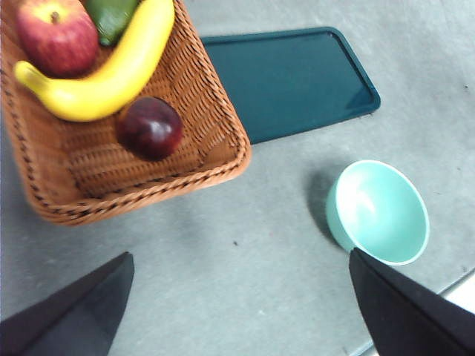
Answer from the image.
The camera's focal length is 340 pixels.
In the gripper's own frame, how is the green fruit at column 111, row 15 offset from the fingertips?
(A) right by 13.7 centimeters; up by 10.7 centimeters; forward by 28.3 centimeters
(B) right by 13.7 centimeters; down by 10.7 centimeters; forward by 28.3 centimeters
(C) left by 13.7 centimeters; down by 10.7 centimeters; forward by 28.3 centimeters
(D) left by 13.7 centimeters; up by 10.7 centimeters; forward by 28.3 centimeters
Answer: D
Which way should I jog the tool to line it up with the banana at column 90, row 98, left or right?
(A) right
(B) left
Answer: B
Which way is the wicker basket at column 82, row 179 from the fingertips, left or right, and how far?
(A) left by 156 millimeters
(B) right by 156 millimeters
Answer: A
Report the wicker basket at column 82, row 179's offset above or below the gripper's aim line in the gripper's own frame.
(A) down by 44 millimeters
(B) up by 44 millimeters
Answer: A
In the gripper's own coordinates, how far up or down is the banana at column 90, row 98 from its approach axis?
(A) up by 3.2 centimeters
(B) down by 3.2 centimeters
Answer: A
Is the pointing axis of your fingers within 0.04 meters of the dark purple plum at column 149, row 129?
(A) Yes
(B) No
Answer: B
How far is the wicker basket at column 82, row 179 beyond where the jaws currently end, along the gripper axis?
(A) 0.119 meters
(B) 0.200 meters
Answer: B
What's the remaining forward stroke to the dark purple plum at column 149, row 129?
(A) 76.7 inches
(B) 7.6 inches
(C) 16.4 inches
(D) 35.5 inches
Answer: B
